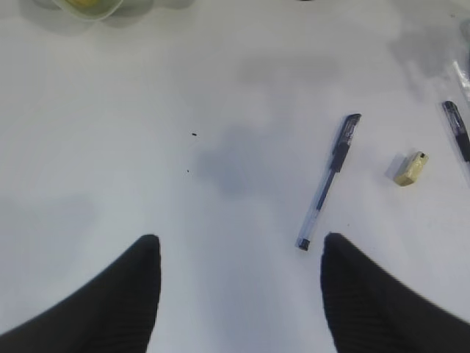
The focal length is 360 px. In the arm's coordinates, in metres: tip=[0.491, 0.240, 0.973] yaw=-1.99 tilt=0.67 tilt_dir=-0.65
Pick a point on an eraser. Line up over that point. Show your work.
Eraser: at (411, 168)
Going straight down, the gripper lands at: (196, 264)
Gap right in the picture ≈ 0.201 m
Gap up in the picture ≈ 0.090 m
Picture right, in the arm's axes = (cos(yaw), sin(yaw)) = (cos(-1.99), sin(-1.99)) = (-0.407, -0.913)
Picture up, in the arm's axes = (-sin(yaw), cos(yaw)) = (0.913, -0.407)
Move = gap right * picture right + gap up * picture up = 0.201 * (-0.407, -0.913) + 0.090 * (0.913, -0.407) = (0.000, -0.220) m
Target = tip + move = (0.491, 0.240) + (0.000, -0.220) = (0.491, 0.020) m
Distance to move = sqrt(0.000^2 + (-0.220)^2) = 0.220 m
Lined up before moving (within 0.02 m)? 0.220 >= 0.02, so no
